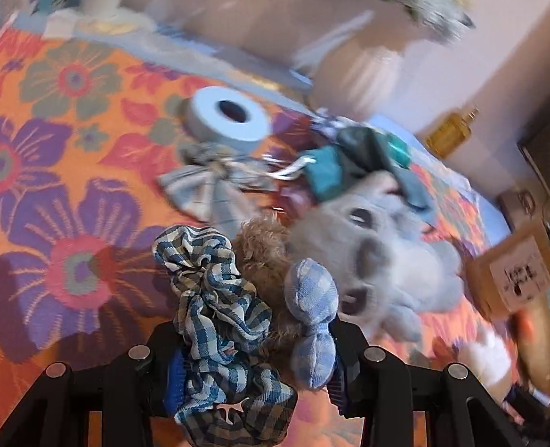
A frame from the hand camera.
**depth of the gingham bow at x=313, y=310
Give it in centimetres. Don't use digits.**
eight centimetres

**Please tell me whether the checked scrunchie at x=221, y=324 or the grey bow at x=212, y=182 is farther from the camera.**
the grey bow

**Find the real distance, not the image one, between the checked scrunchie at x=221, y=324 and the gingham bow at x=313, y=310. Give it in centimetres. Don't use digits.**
three centimetres

